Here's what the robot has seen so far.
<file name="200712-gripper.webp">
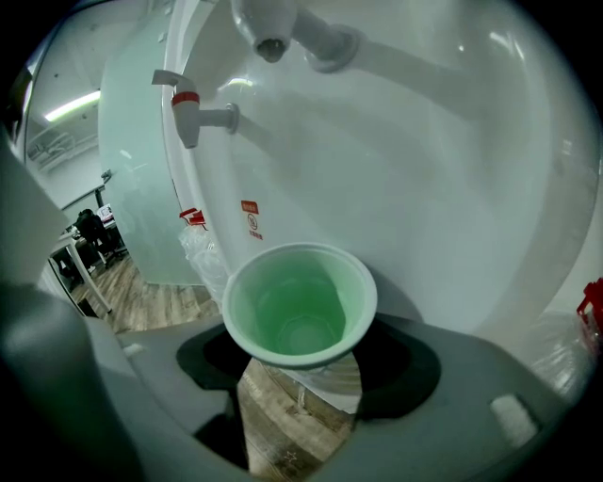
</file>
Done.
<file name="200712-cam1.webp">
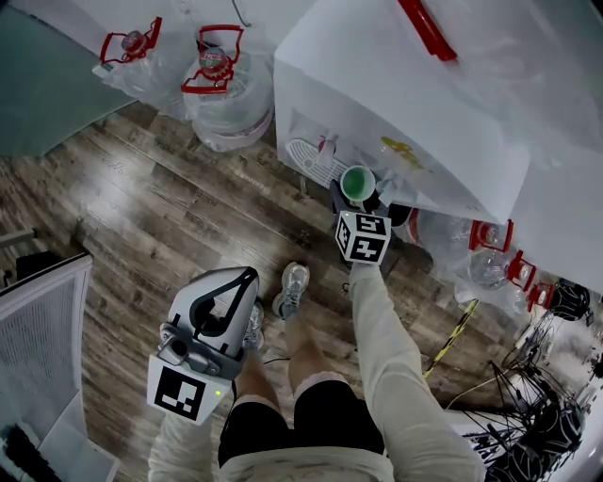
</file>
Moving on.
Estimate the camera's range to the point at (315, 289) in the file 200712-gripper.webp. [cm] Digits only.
9.5
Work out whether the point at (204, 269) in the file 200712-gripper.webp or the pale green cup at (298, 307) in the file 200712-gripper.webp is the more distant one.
point at (204, 269) in the file 200712-gripper.webp
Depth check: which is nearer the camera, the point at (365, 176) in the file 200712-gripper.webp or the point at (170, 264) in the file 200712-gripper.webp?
point at (365, 176) in the file 200712-gripper.webp
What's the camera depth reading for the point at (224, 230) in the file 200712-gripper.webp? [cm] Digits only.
17.7
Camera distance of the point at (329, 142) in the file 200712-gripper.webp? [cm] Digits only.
6.5
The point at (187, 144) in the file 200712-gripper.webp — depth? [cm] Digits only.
8.4
